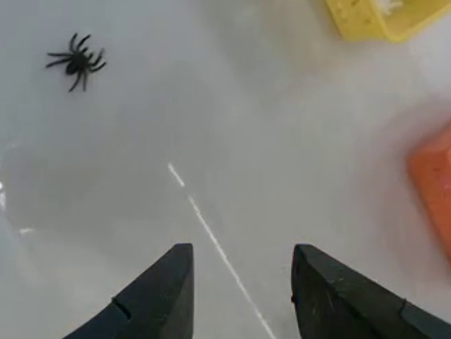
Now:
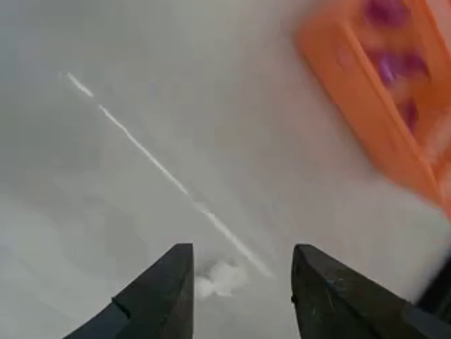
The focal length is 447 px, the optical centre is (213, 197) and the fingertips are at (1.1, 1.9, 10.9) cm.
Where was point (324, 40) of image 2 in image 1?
[432, 167]
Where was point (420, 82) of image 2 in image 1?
out of view
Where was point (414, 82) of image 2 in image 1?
out of view
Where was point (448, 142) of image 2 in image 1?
out of view
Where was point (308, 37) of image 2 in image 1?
[417, 164]
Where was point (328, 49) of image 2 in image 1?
[434, 175]
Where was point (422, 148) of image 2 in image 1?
out of view
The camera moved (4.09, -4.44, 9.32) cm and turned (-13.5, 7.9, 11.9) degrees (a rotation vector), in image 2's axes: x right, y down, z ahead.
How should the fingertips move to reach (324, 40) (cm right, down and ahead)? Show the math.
Same point in image 1: (432, 167)
Lens distortion: small, but the shift is too small to rely on once the turn is undone
Depth ≈ 22.3 cm
Right of the camera = (x - centre x) * depth / focal length = (324 - 213) * 22.3 / 447 = 5.5 cm
Down from the camera = (y - centre y) * depth / focal length = (40 - 197) * 22.3 / 447 = -7.8 cm
Offset = (right, down, depth) - fingertips = (5.5, -7.8, 22.3) - (1.1, 1.9, 10.9) = (4.4, -9.7, 11.4) cm
Between the fingers? no
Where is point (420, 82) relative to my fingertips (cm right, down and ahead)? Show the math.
Same point in image 1: out of view, so can't triangulate
Depth ≈ 29.7 cm
Right of the camera ≈ 13.9 cm
Down from the camera ≈ -7.7 cm
Offset = (right, down, depth) - fingertips = (13.9, -7.7, 29.7) - (1.1, 1.9, 10.9) = (12.8, -9.6, 18.8) cm
Between the fingers? no
